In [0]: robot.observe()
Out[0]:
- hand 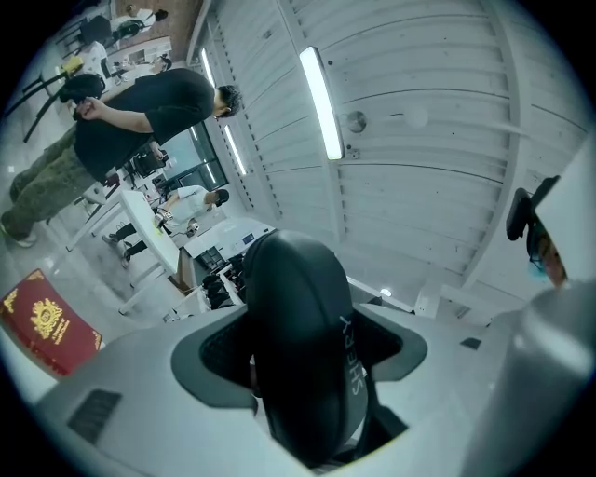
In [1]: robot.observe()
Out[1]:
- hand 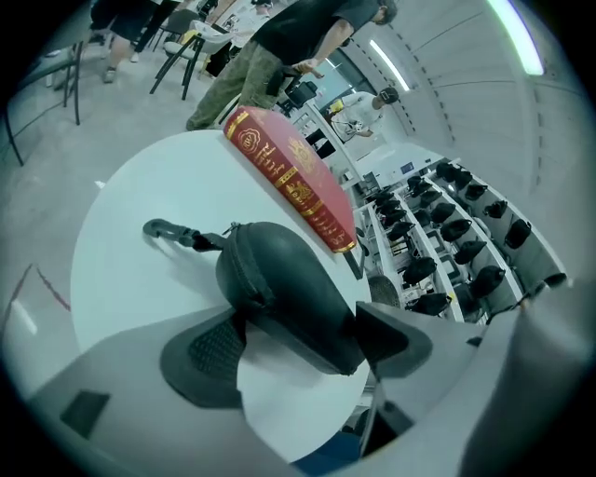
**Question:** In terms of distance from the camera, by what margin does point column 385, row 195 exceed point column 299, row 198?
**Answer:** By about 4.4 ft.

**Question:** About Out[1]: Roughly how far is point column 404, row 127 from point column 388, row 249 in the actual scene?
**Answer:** I get 14.2 ft.

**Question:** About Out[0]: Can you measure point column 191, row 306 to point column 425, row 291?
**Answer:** Looks like 10.0 ft.

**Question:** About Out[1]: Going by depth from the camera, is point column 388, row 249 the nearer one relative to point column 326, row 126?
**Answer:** No.

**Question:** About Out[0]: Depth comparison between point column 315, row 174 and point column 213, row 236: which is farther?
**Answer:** That would be point column 213, row 236.

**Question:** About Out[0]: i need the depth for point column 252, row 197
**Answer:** About 14.5 ft.

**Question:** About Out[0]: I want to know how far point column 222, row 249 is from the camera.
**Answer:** Estimated at 14.5 ft.

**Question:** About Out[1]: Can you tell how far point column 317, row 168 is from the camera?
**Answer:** 0.9 ft or so.

